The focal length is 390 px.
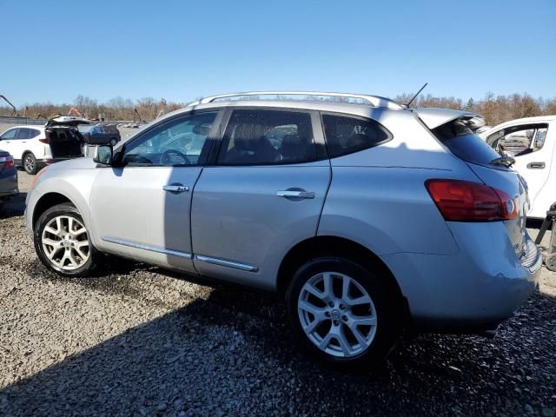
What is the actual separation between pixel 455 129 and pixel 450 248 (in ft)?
2.83

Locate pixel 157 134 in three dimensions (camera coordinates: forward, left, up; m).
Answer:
(3.47, 1.06, 0.65)

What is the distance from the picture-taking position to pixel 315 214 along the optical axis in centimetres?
249

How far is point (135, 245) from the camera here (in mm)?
3422

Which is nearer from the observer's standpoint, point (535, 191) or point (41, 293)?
point (41, 293)

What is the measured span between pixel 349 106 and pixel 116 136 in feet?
75.6

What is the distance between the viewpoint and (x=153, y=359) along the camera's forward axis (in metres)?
2.64

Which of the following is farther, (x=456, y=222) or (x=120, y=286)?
(x=120, y=286)

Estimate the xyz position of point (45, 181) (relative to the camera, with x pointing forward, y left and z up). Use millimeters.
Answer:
(3887, 2287, 269)

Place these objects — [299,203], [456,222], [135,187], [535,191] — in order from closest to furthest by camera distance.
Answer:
[456,222], [299,203], [135,187], [535,191]

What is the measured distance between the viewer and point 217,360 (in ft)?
8.70

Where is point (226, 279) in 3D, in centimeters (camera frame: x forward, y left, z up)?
(303, 40, -54)

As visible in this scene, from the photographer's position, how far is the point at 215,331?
9.86 ft

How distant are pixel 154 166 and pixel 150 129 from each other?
39 cm

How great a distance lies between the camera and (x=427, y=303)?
7.37 ft

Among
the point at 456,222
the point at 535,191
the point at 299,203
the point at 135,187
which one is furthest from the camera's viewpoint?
the point at 535,191

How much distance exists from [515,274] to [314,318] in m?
1.23

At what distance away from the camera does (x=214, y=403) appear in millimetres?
2258

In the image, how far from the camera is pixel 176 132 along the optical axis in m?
3.40

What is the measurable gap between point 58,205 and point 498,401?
3.95 meters

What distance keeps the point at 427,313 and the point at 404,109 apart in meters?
1.30

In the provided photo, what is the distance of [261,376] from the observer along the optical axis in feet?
8.23

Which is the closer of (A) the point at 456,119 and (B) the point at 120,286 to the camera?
(A) the point at 456,119
